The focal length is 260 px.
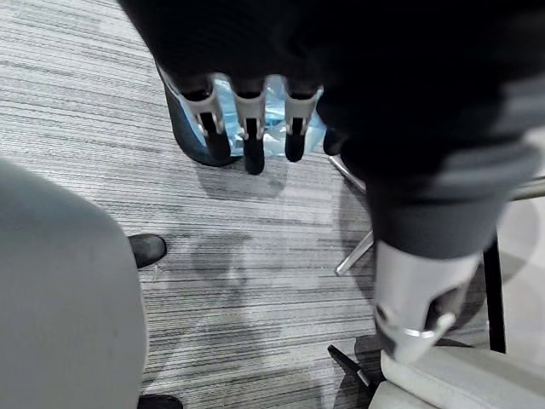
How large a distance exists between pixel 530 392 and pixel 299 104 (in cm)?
53.3

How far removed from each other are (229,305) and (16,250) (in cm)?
47.4

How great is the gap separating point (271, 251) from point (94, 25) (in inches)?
23.62

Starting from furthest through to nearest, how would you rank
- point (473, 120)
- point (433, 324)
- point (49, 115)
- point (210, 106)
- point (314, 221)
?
point (314, 221), point (49, 115), point (210, 106), point (433, 324), point (473, 120)

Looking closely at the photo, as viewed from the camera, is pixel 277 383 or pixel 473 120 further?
pixel 277 383

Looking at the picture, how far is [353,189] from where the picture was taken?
0.72 m

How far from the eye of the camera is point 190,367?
0.52 m

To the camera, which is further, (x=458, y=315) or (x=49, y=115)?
(x=458, y=315)

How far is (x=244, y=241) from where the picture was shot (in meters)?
0.58

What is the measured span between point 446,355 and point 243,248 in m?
0.47

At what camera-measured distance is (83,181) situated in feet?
1.57

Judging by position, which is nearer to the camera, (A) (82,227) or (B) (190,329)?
(A) (82,227)

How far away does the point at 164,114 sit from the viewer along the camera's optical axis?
54.7cm

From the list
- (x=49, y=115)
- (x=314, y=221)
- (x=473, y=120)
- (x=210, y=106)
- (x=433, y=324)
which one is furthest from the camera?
(x=314, y=221)

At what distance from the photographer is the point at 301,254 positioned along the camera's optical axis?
2.091ft

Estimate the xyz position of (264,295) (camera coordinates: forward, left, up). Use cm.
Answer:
(58.9, 3.8, -19.1)

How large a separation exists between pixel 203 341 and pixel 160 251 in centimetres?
20.5

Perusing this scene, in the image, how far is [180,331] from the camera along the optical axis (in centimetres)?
51.5

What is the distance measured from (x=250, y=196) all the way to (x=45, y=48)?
0.48m

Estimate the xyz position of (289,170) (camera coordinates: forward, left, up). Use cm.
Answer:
(64.9, -2.1, 10.5)

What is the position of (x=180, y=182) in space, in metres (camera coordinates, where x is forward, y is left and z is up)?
(0.542, 0.211, 0.062)

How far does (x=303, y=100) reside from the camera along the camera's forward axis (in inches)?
4.58

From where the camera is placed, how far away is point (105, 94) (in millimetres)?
510
